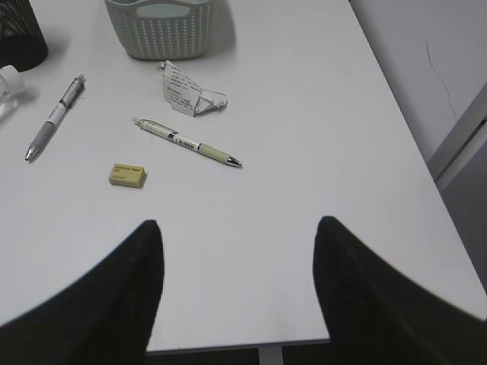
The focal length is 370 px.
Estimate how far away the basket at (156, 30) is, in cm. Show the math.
Physical size ≈ 12.8 cm
Opposite edges: (115, 30), (213, 30)
Apparent size = 213 - 115 = 98 px
Depth = focal length × physical size / apparent size = 370 × 12.8 / 98 = 48.3 cm
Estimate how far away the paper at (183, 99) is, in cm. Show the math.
Physical size ≈ 4.1 cm
Opposite edges: (177, 110), (194, 82)
Apparent size = √((194 - 177)² + (110 - 82)²) = 33 px
Depth = focal length × physical size / apparent size = 370 × 4.1 / 33 = 46.0 cm
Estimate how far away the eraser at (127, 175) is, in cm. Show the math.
Physical size ≈ 3.6 cm
Opposite edges: (110, 173), (145, 178)
Apparent size = √((145 - 110)² + (178 - 173)²) = 35 px
Depth = focal length × physical size / apparent size = 370 × 3.6 / 35 = 38.1 cm
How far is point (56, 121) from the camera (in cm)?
44.4
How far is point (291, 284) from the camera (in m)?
0.345
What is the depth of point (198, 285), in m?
0.339
